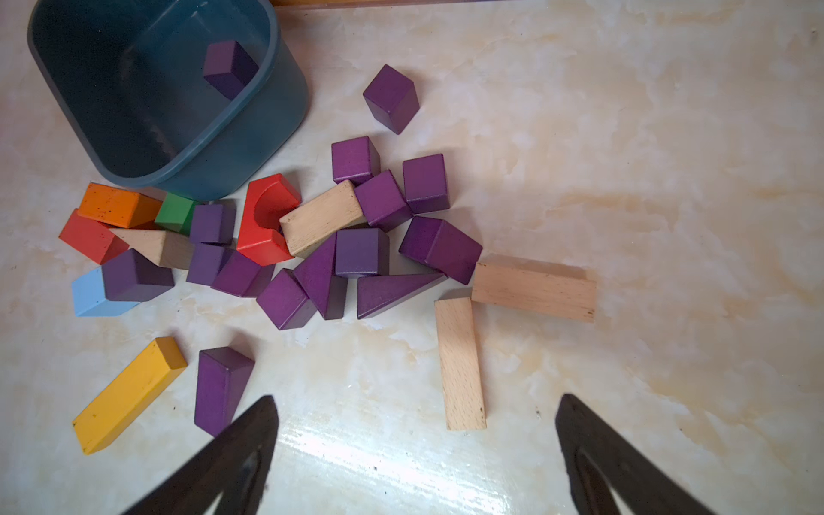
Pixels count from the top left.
Would a 0.1 meters advance of the TCP along its approach vector fall short of the tan block at (459, 363)? Return a boolean.
=> false
Find the left/right offset of the tan block at (459, 363) relative to the tips of the gripper. [m]
=> right by 0.029 meters
